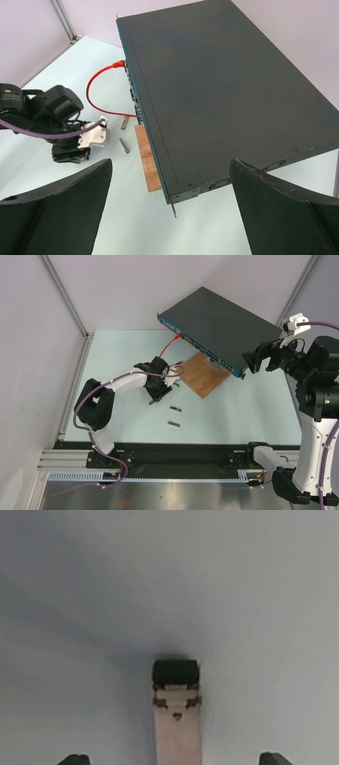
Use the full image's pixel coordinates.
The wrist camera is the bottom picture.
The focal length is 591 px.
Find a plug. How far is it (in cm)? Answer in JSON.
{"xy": [178, 738], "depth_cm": 17.3}
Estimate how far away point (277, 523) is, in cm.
14.6
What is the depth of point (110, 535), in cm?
14.8
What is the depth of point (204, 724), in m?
0.180
